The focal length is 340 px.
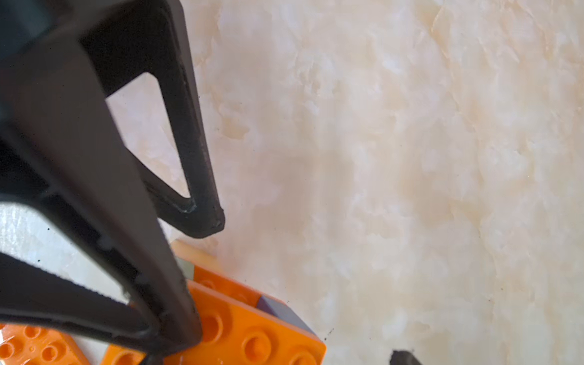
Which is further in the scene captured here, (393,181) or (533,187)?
(533,187)

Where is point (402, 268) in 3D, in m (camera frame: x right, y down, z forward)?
(0.088, 0.065, 0.278)

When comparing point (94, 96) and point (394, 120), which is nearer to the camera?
point (94, 96)

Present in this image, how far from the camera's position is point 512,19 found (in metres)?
0.338

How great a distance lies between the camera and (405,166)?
28.8 centimetres

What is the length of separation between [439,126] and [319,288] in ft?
0.549

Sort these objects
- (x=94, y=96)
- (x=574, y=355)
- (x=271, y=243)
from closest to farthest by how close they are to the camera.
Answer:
1. (x=94, y=96)
2. (x=271, y=243)
3. (x=574, y=355)

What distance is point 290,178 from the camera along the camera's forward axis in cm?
25.7

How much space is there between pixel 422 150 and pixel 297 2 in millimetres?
155

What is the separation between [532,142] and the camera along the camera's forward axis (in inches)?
13.00

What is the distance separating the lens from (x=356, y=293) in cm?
26.4

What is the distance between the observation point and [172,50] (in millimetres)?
99

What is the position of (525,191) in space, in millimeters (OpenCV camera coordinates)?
(214, 8, 322)

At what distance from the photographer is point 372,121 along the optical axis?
0.283 meters

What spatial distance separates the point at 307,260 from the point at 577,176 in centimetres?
28.6

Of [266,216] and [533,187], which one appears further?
[533,187]

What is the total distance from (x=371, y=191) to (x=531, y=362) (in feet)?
0.667

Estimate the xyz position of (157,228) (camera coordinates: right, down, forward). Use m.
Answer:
(-0.029, 0.009, 0.072)

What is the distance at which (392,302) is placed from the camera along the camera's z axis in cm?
27.2

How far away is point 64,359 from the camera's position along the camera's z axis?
19.5 centimetres

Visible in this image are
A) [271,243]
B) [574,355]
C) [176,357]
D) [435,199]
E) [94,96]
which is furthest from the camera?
[574,355]

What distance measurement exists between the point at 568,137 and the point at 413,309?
22.8 cm
